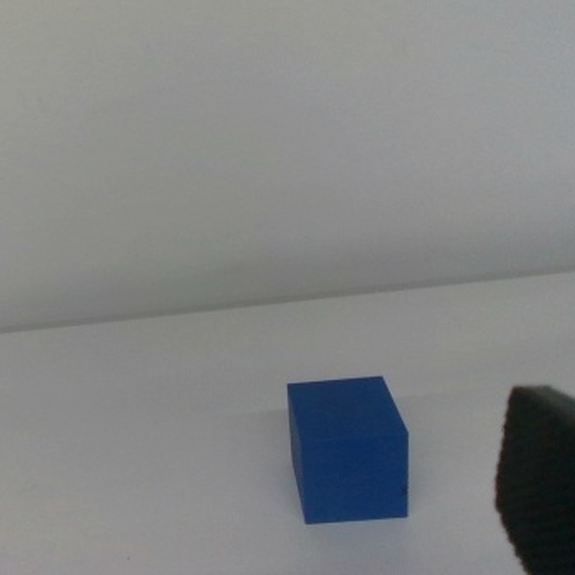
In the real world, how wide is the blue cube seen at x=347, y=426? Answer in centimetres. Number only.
5.3
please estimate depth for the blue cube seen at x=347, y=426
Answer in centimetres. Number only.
35.9
